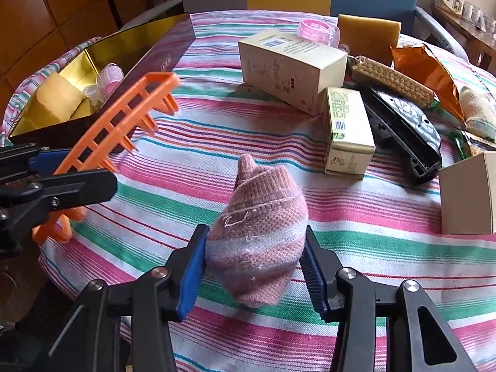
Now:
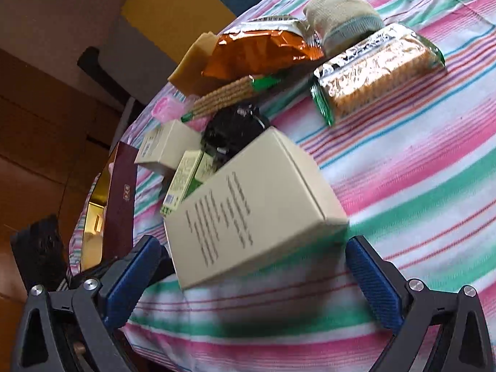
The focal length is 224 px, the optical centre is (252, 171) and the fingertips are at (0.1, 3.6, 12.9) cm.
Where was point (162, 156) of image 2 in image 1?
[324, 68]
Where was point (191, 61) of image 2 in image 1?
[382, 29]
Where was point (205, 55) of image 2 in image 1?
[395, 38]
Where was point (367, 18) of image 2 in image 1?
out of view
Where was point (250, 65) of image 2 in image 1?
[425, 81]
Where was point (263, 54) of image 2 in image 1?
[439, 87]
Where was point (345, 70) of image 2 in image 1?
[480, 149]
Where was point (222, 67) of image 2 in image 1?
[405, 61]
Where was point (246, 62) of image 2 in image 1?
[426, 77]
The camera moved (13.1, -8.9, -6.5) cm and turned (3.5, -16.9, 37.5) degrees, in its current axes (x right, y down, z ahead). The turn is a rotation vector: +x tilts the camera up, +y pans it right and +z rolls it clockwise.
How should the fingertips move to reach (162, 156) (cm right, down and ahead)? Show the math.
In image 1: (324, 68)
Lens distortion: noticeable, but triangulation still works here
Without the rotation = (324, 68) rotated by (-3.5, 16.9, -37.5) degrees = (314, 29)
Disparity in x = 314 − 162 = 152 px
Pixels from centre = 314 − 252 = 62 px
Depth = (focal length × move right − pixels from centre × move ahead) / disparity = (224 × 13.1 − 62 × (-6.5)) / 152 = (2934.4 − (-403)) / 152 = 3337.4 / 152 = 22.0 cm
Right of the camera ≈ -9.4 cm
Down from the camera ≈ -1.6 cm
From the fingertips = (right, down, depth) − fingertips = (-9.4, -1.6, 22.0) − (0.1, 3.6, 12.9) = (-9.5, -5.2, 9.1) cm
Between the fingers? no
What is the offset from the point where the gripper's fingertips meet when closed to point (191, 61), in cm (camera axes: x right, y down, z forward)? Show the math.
In image 1: (382, 29)
Lens distortion: too large to triangulate
Estimated depth ≈ 21.9 cm
Right of the camera ≈ -6.7 cm
Down from the camera ≈ -12.1 cm
From the fingertips = (right, down, depth) − fingertips = (-6.7, -12.1, 21.9) − (0.1, 3.6, 12.9) = (-6.8, -15.7, 9.0) cm
Between the fingers? no
